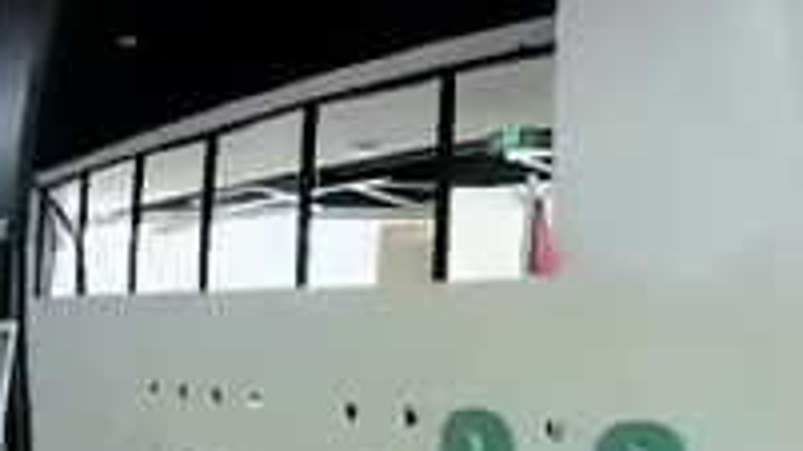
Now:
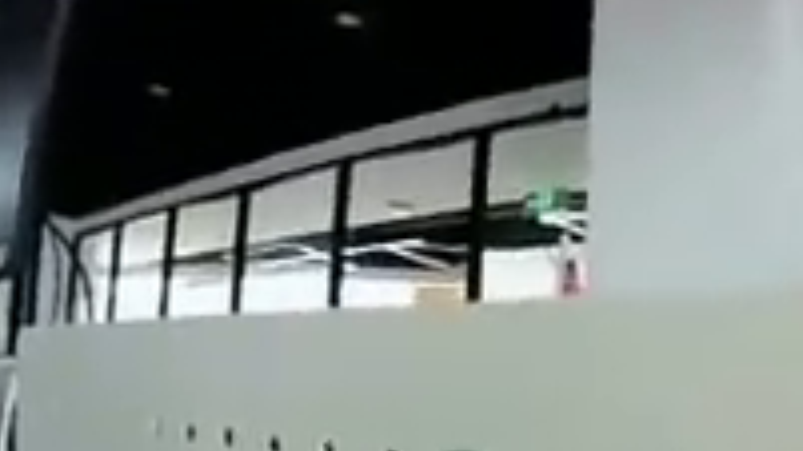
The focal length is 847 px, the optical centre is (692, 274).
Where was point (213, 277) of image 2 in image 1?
[182, 222]
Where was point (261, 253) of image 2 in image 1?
[228, 197]
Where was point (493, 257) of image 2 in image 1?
[460, 195]
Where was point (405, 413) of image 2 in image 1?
[419, 375]
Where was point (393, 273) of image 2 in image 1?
[360, 212]
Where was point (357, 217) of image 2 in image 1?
[324, 158]
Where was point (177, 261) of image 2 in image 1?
[145, 208]
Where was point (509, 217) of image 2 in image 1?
[475, 154]
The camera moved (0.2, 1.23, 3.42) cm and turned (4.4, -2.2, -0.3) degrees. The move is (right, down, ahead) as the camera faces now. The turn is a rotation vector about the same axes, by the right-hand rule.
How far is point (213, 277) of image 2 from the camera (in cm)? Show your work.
Match in image 1: (182, 222)
Lens distortion: too large to triangulate
Depth by eye ≈ 487.9 cm
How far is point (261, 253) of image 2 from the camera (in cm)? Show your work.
Match in image 1: (228, 197)
Lens distortion: too large to triangulate
Depth by eye ≈ 471.7 cm
